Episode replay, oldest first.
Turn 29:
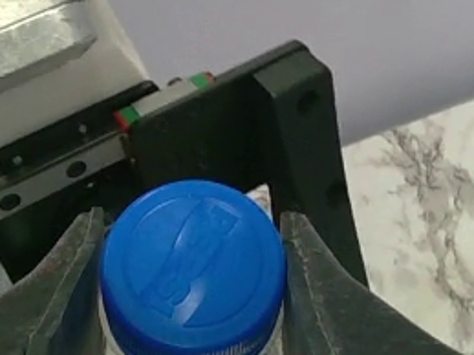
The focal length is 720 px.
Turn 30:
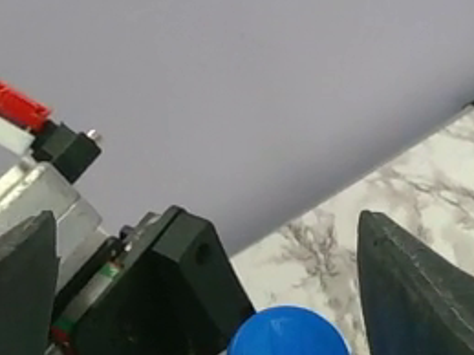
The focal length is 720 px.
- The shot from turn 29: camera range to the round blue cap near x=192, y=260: 124 millimeters
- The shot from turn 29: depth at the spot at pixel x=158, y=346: 117 millimeters
